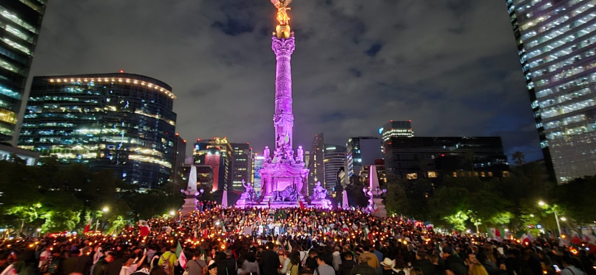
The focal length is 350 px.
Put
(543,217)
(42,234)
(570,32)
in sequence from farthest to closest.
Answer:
(570,32)
(543,217)
(42,234)

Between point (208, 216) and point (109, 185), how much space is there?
18485 mm

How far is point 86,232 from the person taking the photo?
109 feet

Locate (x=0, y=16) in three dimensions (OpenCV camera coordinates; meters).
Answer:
(-57.09, -23.18, 62.62)

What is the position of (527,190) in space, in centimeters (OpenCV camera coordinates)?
(3351, 773, 5294)

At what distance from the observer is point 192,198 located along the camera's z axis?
46.6 meters

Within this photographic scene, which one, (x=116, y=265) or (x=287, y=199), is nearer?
(x=116, y=265)

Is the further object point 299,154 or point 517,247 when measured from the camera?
point 299,154

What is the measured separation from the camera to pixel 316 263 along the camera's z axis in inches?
367

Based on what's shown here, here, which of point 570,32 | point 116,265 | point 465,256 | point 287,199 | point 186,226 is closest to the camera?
point 116,265

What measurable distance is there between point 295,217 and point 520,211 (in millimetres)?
29932

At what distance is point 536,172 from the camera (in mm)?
62986

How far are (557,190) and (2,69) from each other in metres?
90.8

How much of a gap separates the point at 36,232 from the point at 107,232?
29.3 feet

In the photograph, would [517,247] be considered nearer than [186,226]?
Yes

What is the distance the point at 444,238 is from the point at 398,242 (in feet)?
26.0

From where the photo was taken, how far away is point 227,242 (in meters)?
17.3

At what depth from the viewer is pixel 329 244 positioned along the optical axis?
1645cm

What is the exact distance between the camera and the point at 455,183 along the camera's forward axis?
6272 centimetres

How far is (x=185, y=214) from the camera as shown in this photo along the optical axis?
136 feet

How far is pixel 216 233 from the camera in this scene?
83.3 feet

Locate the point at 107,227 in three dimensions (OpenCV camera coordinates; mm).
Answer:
(-28234, 13282, 49973)

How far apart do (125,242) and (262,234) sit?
12.9 metres
